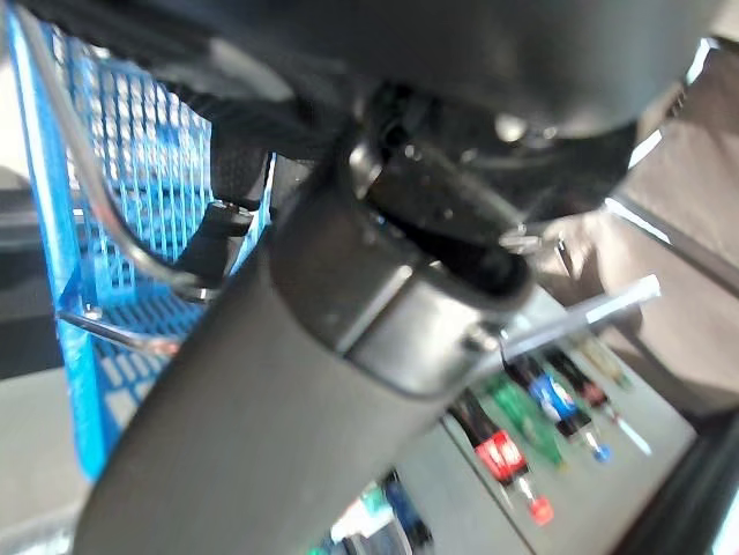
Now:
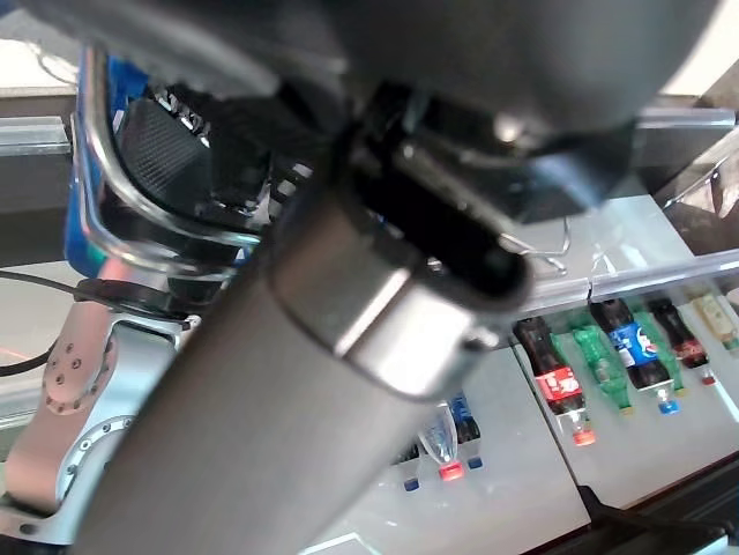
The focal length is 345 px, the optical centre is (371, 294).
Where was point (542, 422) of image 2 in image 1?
[489, 501]
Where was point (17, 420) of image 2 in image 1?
out of view
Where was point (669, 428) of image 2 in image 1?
[600, 474]
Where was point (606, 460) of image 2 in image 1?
[560, 526]
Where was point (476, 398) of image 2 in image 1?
[417, 488]
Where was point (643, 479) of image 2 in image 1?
[597, 537]
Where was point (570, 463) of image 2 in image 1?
[531, 543]
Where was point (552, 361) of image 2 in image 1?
[487, 428]
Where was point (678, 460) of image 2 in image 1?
[619, 506]
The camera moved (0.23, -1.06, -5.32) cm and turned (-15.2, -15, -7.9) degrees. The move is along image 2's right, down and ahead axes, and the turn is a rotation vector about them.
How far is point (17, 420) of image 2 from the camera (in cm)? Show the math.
Same point in image 1: out of view, so can't triangulate
Depth by eye: about 40.4 cm
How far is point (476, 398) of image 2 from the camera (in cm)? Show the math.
Same point in image 1: (417, 488)
Lens distortion: small
Corrected for the turn = (417, 488) rotated by (15.2, 15, 7.9) degrees = (484, 398)
Shift in x = 484 - 476 = 8 px, too small to triangulate
Depth by eye: about 81.1 cm
